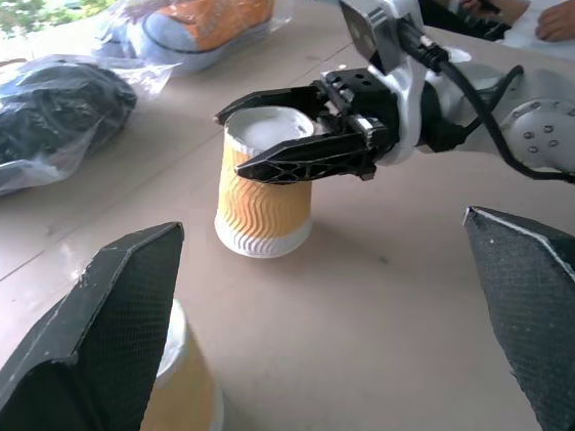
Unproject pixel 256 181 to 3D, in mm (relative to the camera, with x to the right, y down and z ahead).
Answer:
(-19, -21, 248)

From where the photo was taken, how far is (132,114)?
437 millimetres

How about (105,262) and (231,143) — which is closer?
(105,262)

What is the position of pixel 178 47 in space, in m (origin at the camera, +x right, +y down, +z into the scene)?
(-0.128, -0.198, 0.475)

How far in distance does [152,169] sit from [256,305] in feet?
0.58

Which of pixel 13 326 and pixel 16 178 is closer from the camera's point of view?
pixel 13 326

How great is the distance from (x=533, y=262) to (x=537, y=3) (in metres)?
1.28

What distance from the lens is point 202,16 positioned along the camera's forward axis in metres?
0.51

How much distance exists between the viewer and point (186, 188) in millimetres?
351

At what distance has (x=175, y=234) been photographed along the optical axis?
9.8cm

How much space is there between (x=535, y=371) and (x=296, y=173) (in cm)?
17.9

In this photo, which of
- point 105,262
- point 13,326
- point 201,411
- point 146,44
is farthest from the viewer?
point 146,44

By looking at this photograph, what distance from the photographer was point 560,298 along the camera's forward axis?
0.07 m

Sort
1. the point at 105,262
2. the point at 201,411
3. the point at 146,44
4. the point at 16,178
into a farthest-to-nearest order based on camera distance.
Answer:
1. the point at 146,44
2. the point at 16,178
3. the point at 201,411
4. the point at 105,262

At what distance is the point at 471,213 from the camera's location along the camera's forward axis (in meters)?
0.10

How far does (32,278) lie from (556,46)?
3.606ft

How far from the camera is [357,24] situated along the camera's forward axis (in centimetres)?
23.6

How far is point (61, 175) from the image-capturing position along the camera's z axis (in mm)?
310

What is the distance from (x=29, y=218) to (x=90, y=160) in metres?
0.08

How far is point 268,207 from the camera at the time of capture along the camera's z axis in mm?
261

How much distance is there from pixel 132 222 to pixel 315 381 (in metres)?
0.18

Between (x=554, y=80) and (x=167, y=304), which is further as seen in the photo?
(x=554, y=80)

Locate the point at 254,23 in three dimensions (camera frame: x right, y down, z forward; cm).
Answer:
(-4.8, -27.7, 57.9)
